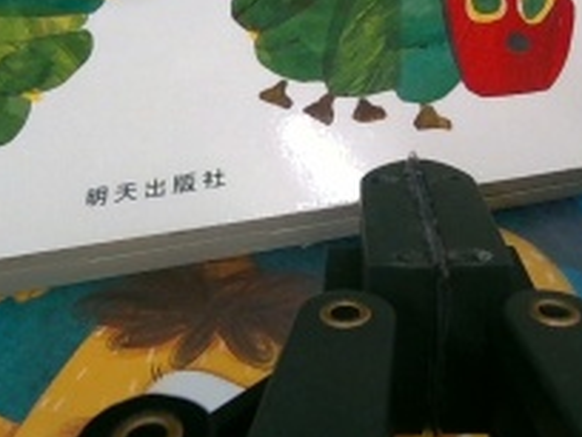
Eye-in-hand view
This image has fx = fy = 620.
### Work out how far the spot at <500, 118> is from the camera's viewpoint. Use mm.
It's roughly 98 mm from the lens.

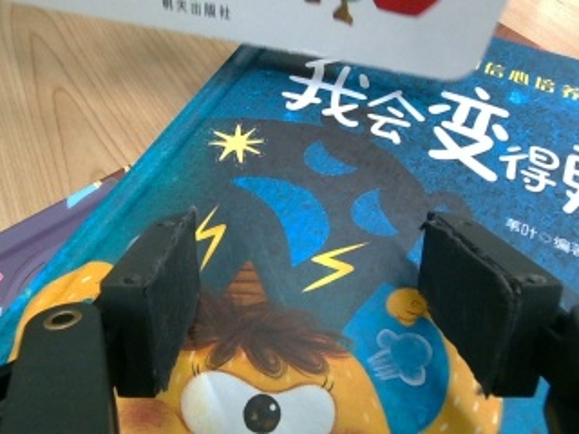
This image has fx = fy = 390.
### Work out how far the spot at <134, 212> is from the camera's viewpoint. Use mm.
It's roughly 118 mm from the lens.

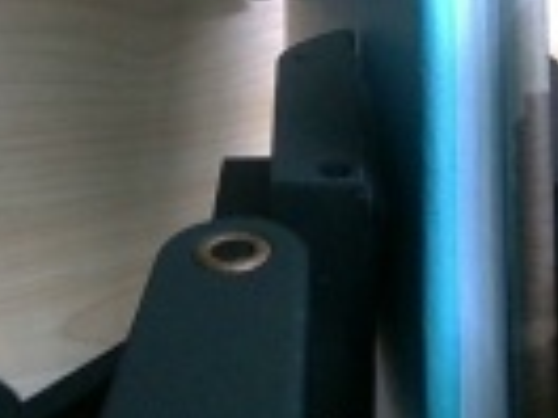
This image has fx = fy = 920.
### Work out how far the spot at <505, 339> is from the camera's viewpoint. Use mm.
It's roughly 74 mm from the lens.

